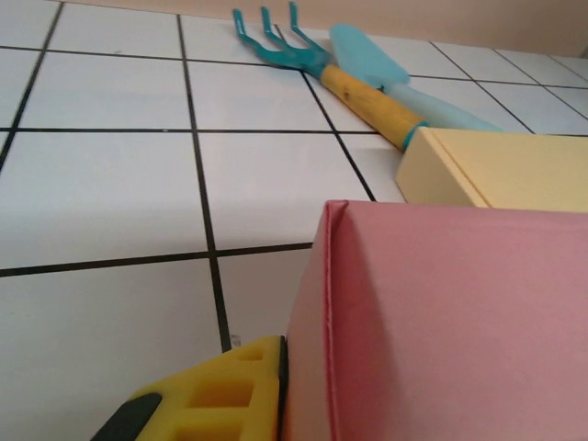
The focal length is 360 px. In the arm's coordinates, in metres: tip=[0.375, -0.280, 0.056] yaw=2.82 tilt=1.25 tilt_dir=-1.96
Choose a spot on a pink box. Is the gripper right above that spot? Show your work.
Pink box: pixel (437, 328)
Going straight down, the gripper lands at: (297, 354)
Error right in the image ≈ 0.020 m
Error up in the image ≈ -0.008 m, ignoring height (the point only appears above the landing spot because of the viewpoint)
Image right, in the arm's axes = (cos(yaw), sin(yaw)) = (cos(2.82), sin(2.82)) = (-0.949, 0.316)
Image up, in the arm's axes = (-sin(yaw), cos(yaw)) = (-0.316, -0.949)
Move = error right × image right + error up × image up = 0.020 × (-0.949, 0.316) + (-0.008) × (-0.316, -0.949) = (-0.016, 0.014) m
New position = tip + move = (0.375, -0.280) + (-0.016, 0.014) = (0.359, -0.266) m
Length of the move = √((-0.016)² + 0.014²) = 0.021 m
Lined up (within 0.02 m)? 0.021 ≥ 0.02, so no
